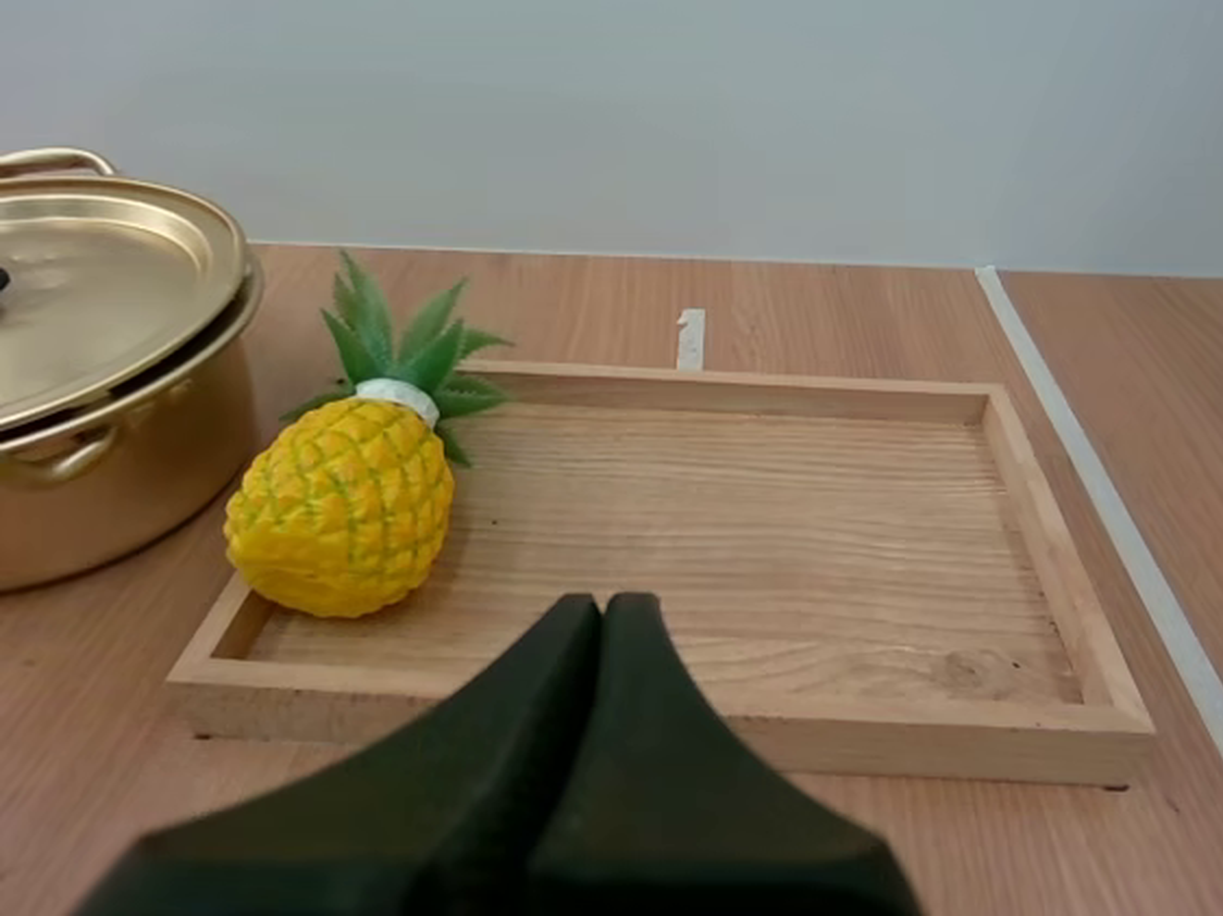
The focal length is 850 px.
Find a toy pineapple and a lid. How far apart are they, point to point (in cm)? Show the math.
Toy pineapple: at (336, 529), depth ≈ 22.4 cm
Lid: at (118, 264), depth ≈ 30.4 cm
Difference across the image ≈ 14.2 cm
Depth difference = 30.4 − 22.4 = 8.0 cm
Distance = √(difference across the image² + depth difference²) = √(14.2² + 8.0²) = 16.3 cm
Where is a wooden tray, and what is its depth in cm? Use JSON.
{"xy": [854, 547], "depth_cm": 29.0}
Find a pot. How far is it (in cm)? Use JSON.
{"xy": [133, 449], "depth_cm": 26.3}
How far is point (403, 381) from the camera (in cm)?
28.0
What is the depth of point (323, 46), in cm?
41.9
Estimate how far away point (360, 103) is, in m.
0.436
